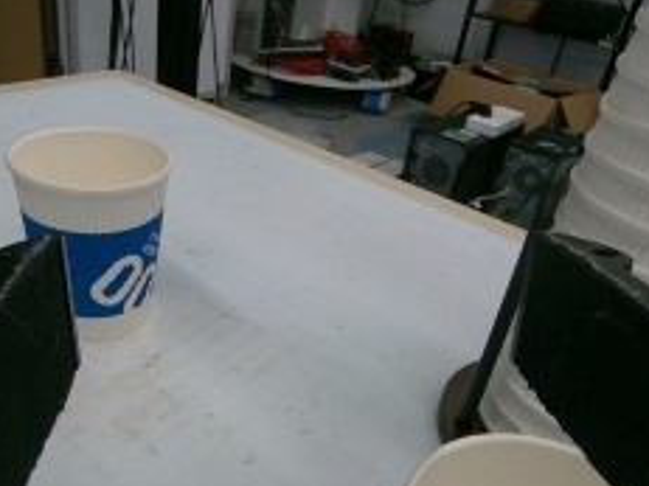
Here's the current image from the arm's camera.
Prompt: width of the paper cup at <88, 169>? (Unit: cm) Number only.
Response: 6

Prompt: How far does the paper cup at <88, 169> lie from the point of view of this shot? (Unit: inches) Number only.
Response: 13

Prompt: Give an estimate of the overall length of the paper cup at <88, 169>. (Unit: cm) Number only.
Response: 11

